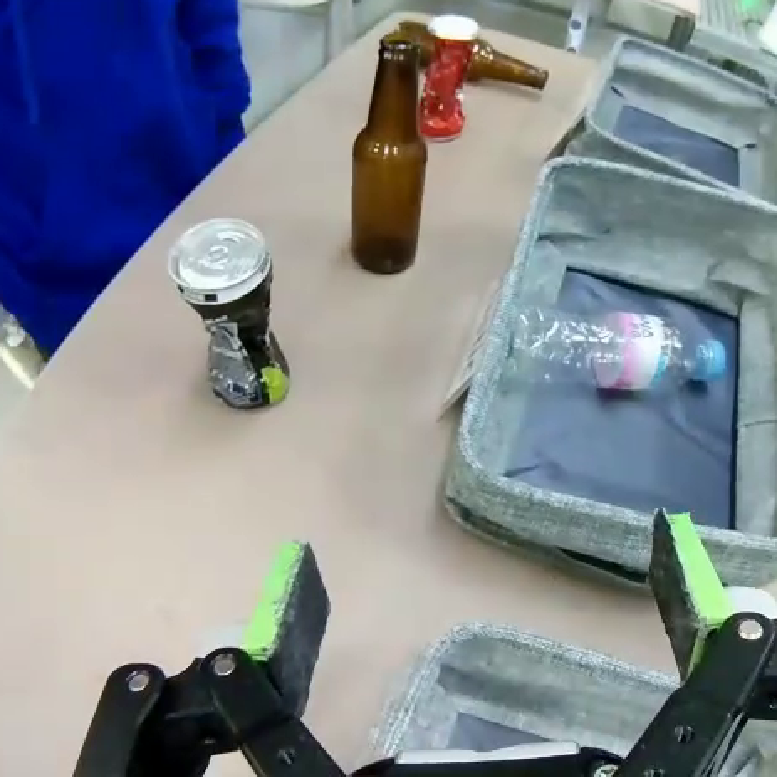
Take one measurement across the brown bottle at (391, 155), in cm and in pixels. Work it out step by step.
Real size ≈ 5.1 cm
Edges: (353, 155), (427, 155)
Size in pixels = 427 - 353 = 74 px
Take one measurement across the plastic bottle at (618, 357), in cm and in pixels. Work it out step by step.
Real size ≈ 5.4 cm
Edges: (616, 390), (621, 313)
Size in pixels = √((621 - 616)² + (390 - 313)²) = 77 px
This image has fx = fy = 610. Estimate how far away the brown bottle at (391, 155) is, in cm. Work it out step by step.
Distance = focal length · real size / size in pixels = 610 · 5.1 / 74 = 42.0 cm
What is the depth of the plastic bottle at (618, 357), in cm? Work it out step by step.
Distance = focal length · real size / size in pixels = 610 · 5.4 / 77 = 42.8 cm
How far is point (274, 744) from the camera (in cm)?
7.6
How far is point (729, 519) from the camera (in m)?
0.390
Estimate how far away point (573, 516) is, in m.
0.296
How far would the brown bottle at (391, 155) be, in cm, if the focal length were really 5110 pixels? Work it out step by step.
Distance = focal length · real size / size in pixels = 5110 · 5.1 / 74 = 352.2 cm
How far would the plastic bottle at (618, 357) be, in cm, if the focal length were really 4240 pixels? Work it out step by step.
Distance = focal length · real size / size in pixels = 4240 · 5.4 / 77 = 297.4 cm
